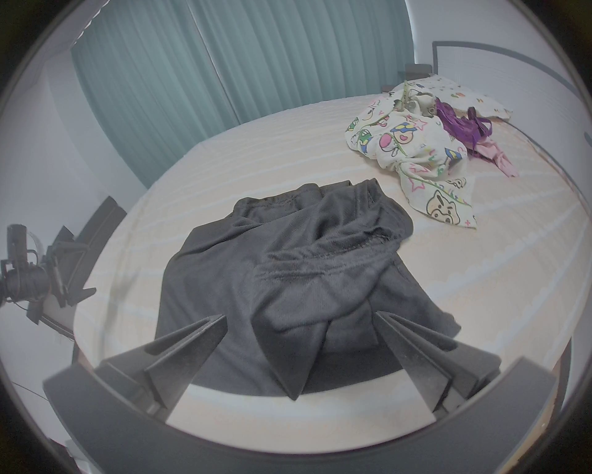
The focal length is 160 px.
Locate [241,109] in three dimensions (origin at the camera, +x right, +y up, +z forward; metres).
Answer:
(-0.483, 1.137, 1.146)

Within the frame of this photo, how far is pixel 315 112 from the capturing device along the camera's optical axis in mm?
655

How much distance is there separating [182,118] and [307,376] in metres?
1.972

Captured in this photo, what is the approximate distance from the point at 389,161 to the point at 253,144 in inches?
18.83

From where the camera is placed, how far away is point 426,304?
0.095m

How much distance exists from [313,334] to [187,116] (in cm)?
190.5

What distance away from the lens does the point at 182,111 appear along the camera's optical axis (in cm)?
106.8

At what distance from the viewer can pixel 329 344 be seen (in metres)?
0.110

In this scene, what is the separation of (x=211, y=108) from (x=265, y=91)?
20.64 inches

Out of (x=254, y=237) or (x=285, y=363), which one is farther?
(x=254, y=237)

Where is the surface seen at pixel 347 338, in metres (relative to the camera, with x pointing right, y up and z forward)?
(0.040, -0.076, 0.107)

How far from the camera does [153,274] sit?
231 millimetres

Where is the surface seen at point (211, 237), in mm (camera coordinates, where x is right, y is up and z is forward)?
(-120, 1, 213)

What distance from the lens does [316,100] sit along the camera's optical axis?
3.660ft

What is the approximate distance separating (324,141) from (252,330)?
1.394 feet

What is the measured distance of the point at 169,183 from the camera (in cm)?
56.7

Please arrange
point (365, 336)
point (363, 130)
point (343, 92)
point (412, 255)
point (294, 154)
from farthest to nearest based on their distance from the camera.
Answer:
point (343, 92) → point (294, 154) → point (363, 130) → point (412, 255) → point (365, 336)

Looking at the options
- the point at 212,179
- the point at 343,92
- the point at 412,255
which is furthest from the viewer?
the point at 343,92

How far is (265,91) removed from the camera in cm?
104.1

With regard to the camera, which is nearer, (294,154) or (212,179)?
(294,154)

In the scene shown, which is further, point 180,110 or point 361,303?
point 180,110

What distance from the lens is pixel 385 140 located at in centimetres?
19.0

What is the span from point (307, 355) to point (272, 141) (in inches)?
21.81
